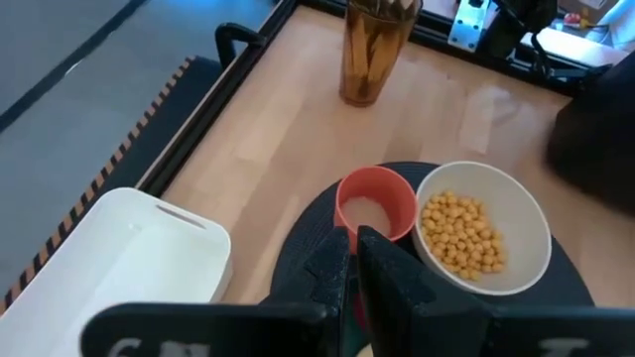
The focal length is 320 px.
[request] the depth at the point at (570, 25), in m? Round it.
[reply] 2.1
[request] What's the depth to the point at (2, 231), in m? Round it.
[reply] 1.1
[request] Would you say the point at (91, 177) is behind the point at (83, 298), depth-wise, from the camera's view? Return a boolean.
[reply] true
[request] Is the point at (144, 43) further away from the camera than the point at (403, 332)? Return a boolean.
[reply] true
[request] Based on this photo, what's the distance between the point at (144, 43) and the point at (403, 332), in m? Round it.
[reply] 2.0
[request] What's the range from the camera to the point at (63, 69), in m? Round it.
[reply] 1.5
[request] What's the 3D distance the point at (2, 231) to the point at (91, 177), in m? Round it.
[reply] 0.3
